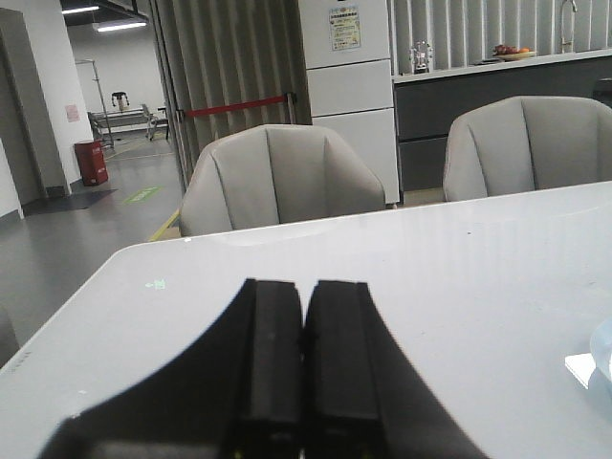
distance from camera to the spot at pixel column 494, row 107 ... 113.0 cm
the spot at pixel column 485, row 112 camera distance ... 112.0 cm
camera-to-spot at pixel column 230, row 409 distance ... 7.0 cm
3D distance between the spot at pixel column 230, row 409 and the spot at pixel column 519, row 428 ... 35.7 cm
depth difference (the spot at pixel column 515, row 152 farther than the spot at pixel column 535, row 318) ... 61.5 cm
the spot at pixel column 22, row 425 depth from viewpoint ... 43.7 cm
the spot at pixel column 519, row 428 z-depth ... 35.3 cm
